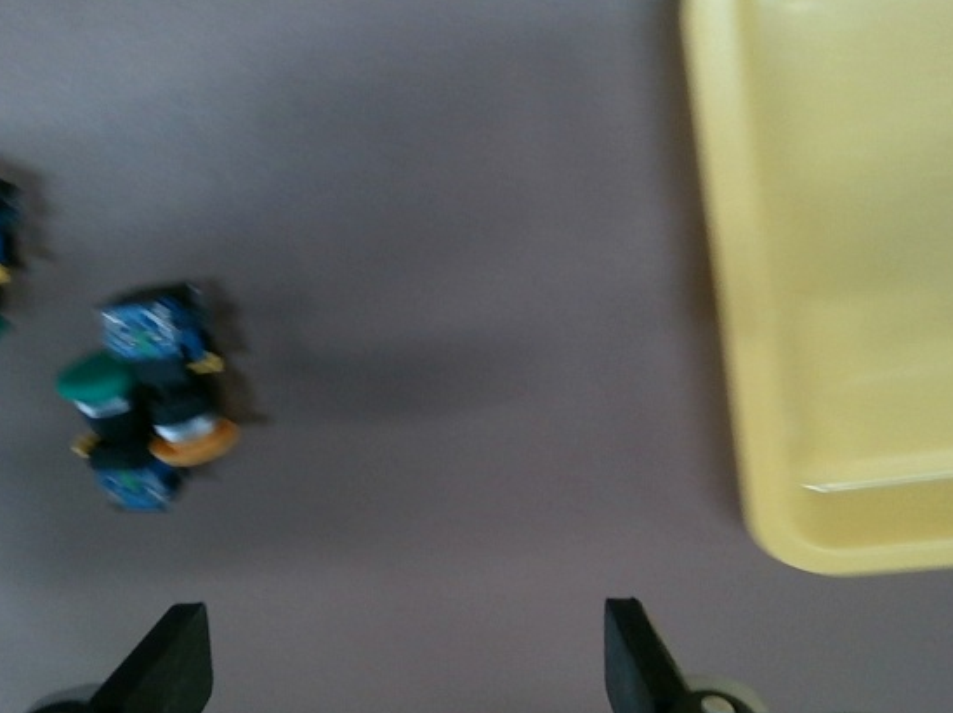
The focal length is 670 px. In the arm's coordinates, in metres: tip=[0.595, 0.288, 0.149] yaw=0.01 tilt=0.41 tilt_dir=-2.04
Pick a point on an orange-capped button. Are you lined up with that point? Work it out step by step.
Orange-capped button: at (190, 450)
Spot straight below the gripper: (489, 346)
Offset right in the picture ≈ -0.135 m
Offset up in the picture ≈ -0.048 m
Picture right, in the arm's axes = (cos(yaw), sin(yaw)) = (cos(0.01), sin(0.01)) = (1.000, 0.010)
Picture up, in the arm's axes = (-sin(yaw), cos(yaw)) = (-0.010, 1.000)
Move = offset right · picture right + offset up · picture up = -0.135 · (1.000, 0.010) + (-0.048) · (-0.010, 1.000) = (-0.135, -0.049) m
Target = tip + move = (0.595, 0.288) + (-0.135, -0.049) = (0.460, 0.239) m
Length of the move = √((-0.135)² + (-0.049)²) = 0.144 m
Lined up (within 0.02 m)? 0.144 ≥ 0.02, so no
